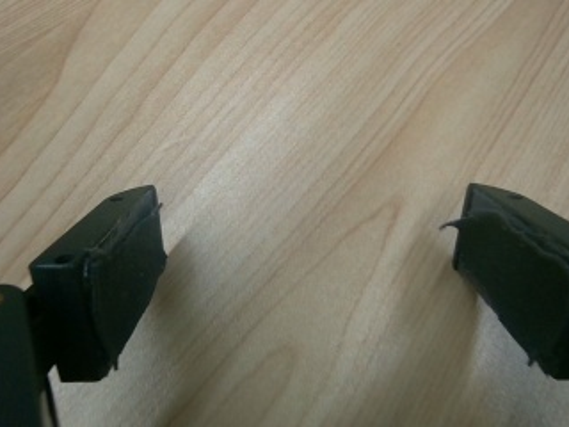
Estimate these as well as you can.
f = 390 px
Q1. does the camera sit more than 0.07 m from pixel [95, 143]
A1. Yes

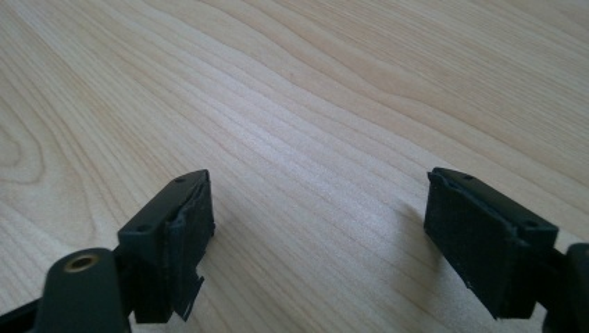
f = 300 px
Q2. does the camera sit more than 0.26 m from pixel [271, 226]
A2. No

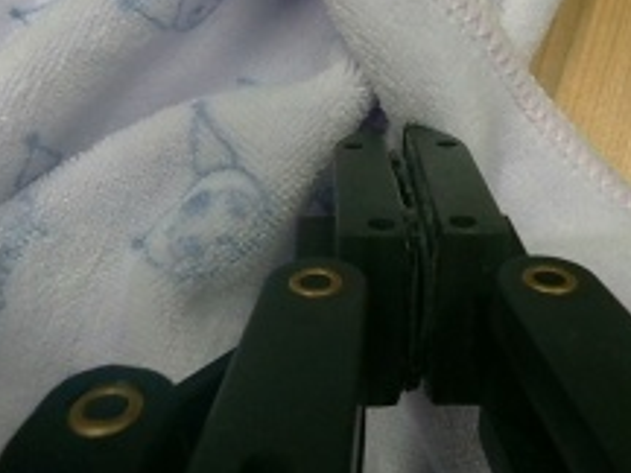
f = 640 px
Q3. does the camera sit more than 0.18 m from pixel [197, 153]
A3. No

